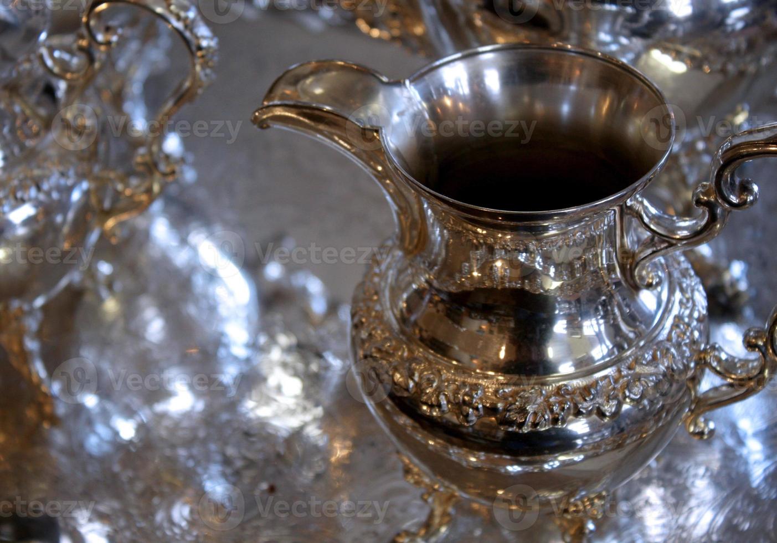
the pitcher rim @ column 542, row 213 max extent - 7.3 cm
